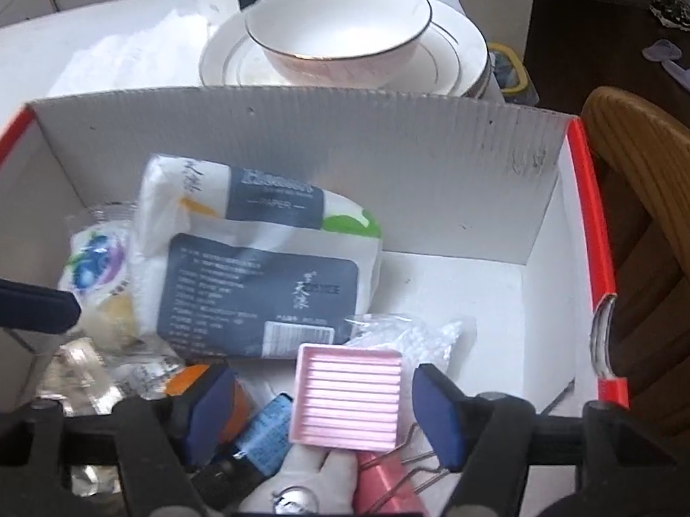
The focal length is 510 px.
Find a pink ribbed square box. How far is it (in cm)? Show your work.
Pixel: (345, 388)
Opposite edges: (294, 393), (399, 402)
Apparent size = √((399 - 294)² + (402 - 393)²) = 105 px
Actual size ≈ 4.3 cm
Distance from the camera = focal length × actual size / apparent size = 510 × 4.3 / 105 = 20.9 cm
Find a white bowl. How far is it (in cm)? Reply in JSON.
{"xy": [330, 28], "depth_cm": 32.2}
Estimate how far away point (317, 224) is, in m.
0.23
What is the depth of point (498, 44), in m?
1.23
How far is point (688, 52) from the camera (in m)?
1.64
